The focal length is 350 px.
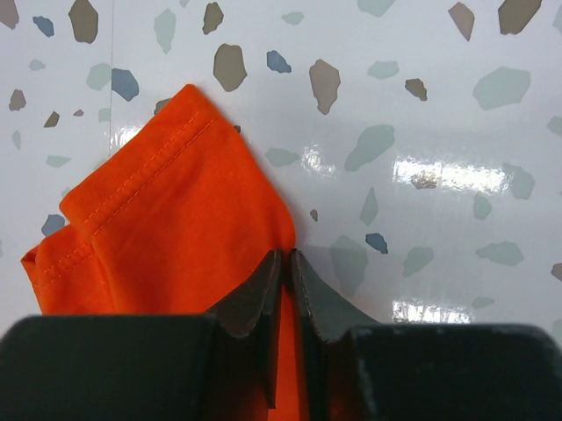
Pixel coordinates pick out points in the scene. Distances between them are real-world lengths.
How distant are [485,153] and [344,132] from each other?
0.055 meters

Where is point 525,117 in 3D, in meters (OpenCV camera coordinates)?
(0.089, -0.037, 0.128)

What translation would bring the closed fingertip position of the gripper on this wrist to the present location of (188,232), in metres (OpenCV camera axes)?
(-0.043, -0.010, 0.004)

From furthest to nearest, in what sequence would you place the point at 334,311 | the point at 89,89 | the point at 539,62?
the point at 89,89, the point at 539,62, the point at 334,311

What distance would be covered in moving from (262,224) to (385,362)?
0.392 ft

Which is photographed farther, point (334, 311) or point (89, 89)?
point (89, 89)

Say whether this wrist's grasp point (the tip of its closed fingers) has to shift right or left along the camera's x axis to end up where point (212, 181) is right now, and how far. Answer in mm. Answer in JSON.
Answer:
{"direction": "left", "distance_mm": 31}

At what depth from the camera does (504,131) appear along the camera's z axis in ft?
0.427

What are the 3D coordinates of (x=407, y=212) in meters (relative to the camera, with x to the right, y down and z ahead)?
(0.049, -0.001, 0.141)

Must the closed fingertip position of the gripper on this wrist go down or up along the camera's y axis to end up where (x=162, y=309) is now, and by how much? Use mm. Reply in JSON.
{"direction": "down", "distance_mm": 25}

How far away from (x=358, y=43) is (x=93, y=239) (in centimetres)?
13.7

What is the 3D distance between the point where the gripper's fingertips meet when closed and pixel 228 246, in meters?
0.025

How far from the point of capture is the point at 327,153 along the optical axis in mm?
143

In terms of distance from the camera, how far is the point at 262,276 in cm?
10.8

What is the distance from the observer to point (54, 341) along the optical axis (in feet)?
0.107

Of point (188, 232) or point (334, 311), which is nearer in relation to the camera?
point (334, 311)

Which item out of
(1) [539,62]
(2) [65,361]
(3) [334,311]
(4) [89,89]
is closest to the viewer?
(2) [65,361]

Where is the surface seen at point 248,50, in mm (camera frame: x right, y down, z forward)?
(-16, -68, 141)

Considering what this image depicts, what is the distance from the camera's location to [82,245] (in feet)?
0.536

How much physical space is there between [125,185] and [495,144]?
0.152m

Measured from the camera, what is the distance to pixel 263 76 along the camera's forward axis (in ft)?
0.466

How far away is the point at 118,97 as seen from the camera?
0.507 feet

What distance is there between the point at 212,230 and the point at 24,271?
11.2 cm

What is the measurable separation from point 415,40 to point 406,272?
0.301ft

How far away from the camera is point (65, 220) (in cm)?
17.0

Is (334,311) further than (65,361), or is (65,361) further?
(334,311)

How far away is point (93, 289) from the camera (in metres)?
0.167
